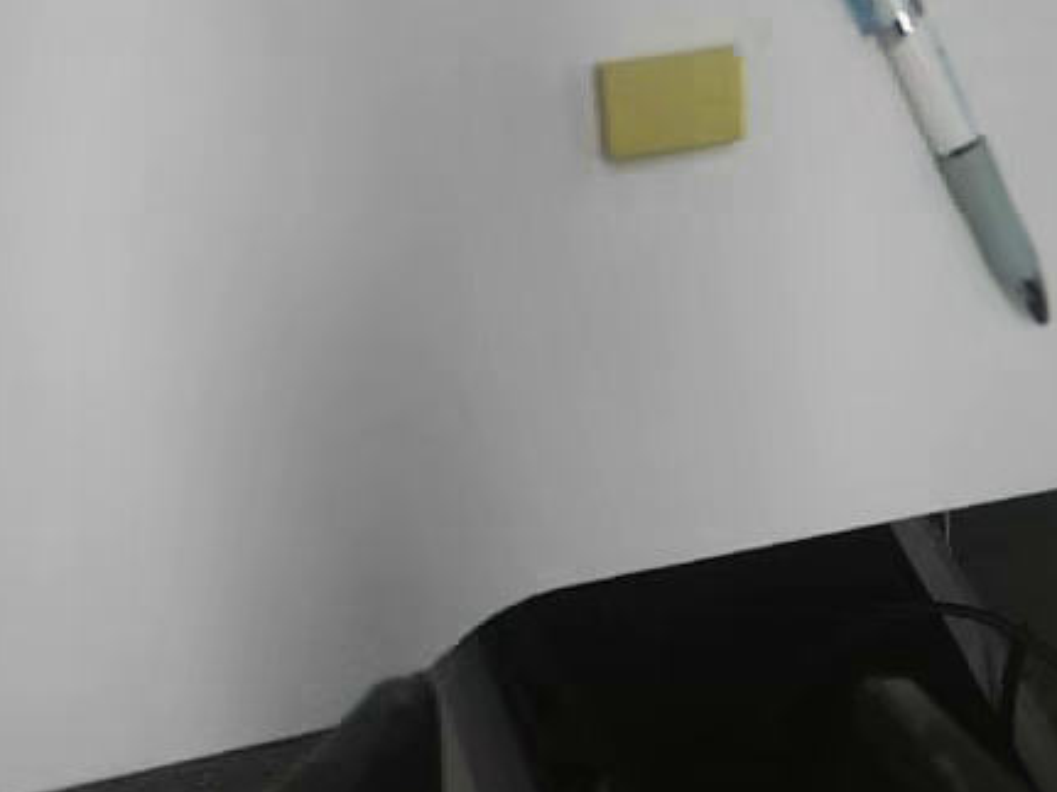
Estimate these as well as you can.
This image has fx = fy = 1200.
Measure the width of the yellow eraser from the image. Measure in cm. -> A gripper closing on the yellow eraser needs an opening of about 2.0 centimetres.
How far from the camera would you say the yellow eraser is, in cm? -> The z-distance from the camera to the yellow eraser is 26.6 centimetres.
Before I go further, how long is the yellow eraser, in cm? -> The actual length of the yellow eraser is close to 3.2 centimetres.
